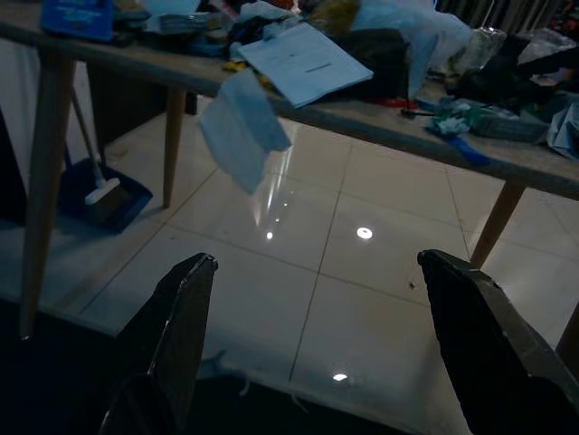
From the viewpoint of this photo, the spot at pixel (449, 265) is 9.1 centimeters away.
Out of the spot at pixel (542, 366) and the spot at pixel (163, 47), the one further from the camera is the spot at pixel (163, 47).
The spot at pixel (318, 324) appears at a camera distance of 100.0 centimeters.
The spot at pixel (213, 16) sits 45.6 centimeters from the camera.
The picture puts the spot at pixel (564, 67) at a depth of 45.8 centimeters.
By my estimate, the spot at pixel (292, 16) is 47.0 centimeters from the camera.
